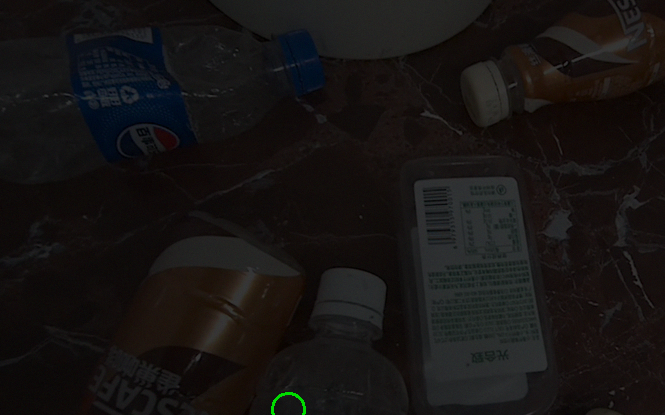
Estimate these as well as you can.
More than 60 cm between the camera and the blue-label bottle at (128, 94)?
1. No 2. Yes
1
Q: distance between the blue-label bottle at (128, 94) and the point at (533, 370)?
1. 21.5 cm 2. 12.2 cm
1
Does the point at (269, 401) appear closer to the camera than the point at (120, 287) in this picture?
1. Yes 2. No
1
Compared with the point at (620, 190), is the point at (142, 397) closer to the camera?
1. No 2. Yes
2
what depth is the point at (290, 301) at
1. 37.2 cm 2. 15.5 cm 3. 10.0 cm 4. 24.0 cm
4
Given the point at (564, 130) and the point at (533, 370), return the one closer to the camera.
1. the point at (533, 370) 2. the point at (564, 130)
1
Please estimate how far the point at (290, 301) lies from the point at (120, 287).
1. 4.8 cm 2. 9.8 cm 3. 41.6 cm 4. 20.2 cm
2
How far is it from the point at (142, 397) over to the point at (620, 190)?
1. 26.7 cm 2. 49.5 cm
1
